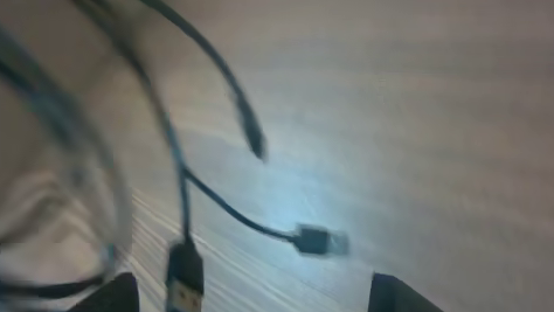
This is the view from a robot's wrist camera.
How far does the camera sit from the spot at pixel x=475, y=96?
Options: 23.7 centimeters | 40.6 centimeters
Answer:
40.6 centimeters
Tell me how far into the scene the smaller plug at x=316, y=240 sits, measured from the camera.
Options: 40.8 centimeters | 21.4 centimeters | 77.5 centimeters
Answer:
40.8 centimeters
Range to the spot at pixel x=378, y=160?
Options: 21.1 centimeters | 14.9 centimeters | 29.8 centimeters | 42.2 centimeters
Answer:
42.2 centimeters
